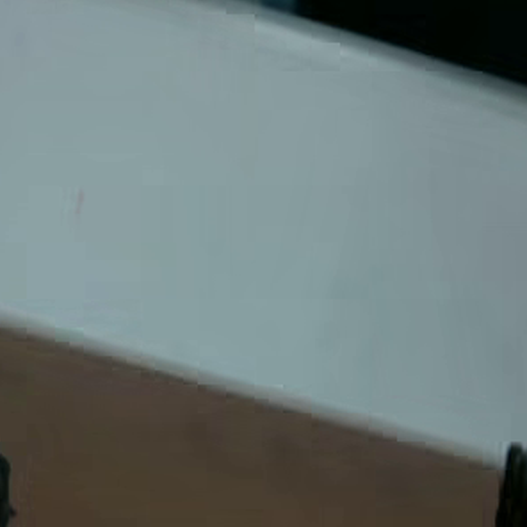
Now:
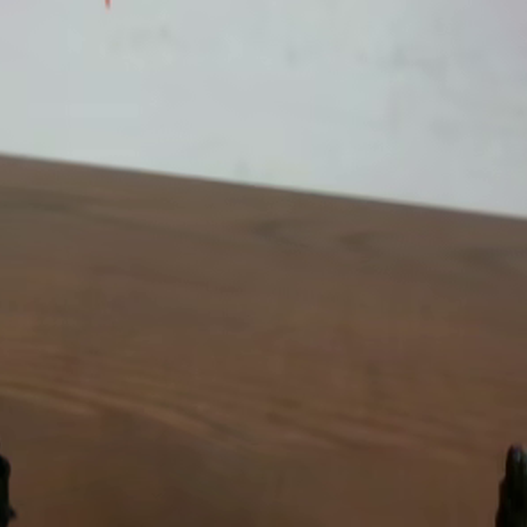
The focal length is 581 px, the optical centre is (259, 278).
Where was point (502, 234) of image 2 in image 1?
[414, 474]
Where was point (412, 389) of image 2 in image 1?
out of view
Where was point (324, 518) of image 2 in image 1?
out of view
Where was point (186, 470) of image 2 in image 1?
out of view
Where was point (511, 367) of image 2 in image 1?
out of view
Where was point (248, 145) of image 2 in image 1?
[187, 347]
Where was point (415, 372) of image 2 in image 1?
out of view
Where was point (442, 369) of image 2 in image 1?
out of view
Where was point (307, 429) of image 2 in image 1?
out of view
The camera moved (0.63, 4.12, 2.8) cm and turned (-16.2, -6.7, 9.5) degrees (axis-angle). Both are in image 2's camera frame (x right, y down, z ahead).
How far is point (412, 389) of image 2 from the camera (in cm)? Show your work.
In image 1: out of view, so can't triangulate
Depth by eye ~ 36.6 cm
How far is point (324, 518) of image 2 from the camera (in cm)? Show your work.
In image 1: out of view, so can't triangulate
Depth by eye ~ 28.1 cm
